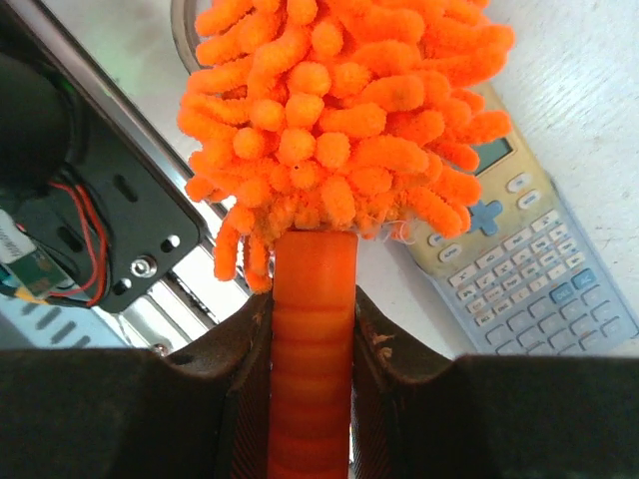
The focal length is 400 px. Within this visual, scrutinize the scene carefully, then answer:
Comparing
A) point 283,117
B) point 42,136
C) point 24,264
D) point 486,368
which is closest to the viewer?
point 486,368

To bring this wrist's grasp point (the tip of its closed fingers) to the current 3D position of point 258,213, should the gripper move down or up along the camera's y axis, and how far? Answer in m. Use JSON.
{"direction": "up", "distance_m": 0.026}

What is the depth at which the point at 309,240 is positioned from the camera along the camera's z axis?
10.9 centimetres

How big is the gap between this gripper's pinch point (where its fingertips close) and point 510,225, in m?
0.112

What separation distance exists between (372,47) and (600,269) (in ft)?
0.595

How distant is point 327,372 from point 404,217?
0.157 feet

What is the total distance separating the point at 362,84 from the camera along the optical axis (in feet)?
0.307

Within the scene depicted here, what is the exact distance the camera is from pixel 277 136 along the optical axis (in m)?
0.101

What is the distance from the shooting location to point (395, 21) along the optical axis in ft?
0.294

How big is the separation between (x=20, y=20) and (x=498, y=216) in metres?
0.254

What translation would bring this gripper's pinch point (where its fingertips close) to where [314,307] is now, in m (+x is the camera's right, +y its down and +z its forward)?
(0.000, 0.000, -0.040)

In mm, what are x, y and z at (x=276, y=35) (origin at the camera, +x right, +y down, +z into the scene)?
(-11, -53, 101)

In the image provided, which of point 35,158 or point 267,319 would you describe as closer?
point 267,319

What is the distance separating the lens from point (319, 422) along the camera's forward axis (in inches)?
4.22

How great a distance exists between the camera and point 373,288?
21.8cm

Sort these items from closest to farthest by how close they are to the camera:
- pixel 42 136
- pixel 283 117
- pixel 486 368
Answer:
pixel 486 368, pixel 283 117, pixel 42 136

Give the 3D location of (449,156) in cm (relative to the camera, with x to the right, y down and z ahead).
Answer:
(3.6, -2.4, 10.8)

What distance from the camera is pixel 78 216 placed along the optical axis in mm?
198

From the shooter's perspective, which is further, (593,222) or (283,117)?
(593,222)

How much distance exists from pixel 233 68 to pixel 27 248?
162mm

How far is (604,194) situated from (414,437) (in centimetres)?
21.7

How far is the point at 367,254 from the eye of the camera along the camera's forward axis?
8.45 inches

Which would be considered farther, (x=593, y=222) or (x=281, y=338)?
(x=593, y=222)

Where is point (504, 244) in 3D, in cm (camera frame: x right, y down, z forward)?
(9.3, 0.1, 19.7)

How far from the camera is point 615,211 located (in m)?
0.212

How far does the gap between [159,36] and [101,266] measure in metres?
0.120

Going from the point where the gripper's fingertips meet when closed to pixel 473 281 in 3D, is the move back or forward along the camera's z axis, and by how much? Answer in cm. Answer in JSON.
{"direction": "forward", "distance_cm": 5.3}
